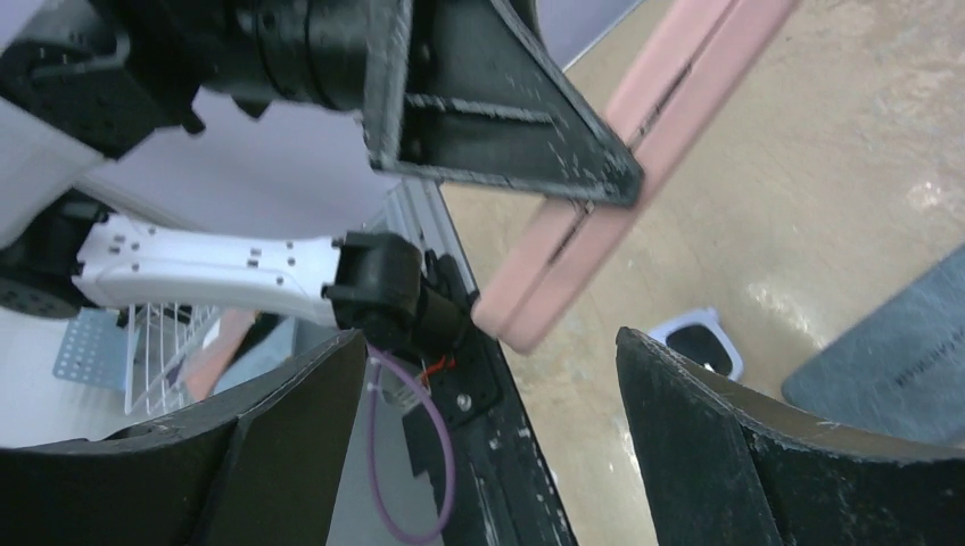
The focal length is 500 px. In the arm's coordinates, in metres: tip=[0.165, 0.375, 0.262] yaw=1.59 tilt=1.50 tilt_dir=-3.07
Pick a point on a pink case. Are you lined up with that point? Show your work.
Pink case: pixel (711, 36)
Where the gripper would land if it went straight down: (729, 517)
Offset right in the image ≈ 0.092 m (measured parallel to the ground, though from here the point appears left of the landing spot)
Offset up in the image ≈ 0.074 m
Image right, in the arm's axes = (cos(yaw), sin(yaw)) = (cos(1.59), sin(1.59)) = (-0.019, 1.000)
Image up, in the arm's axes = (-sin(yaw), cos(yaw)) = (-1.000, -0.019)
Move = offset right * image right + offset up * image up = 0.092 * (-0.019, 1.000) + 0.074 * (-1.000, -0.019) = (-0.076, 0.091) m
Target = tip + move = (0.165, 0.375) + (-0.076, 0.091) = (0.089, 0.466) m
Length of the move = sqrt((-0.076)^2 + 0.091^2) = 0.119 m
Lined up (within 0.02 m)? 0.119 >= 0.02, so no
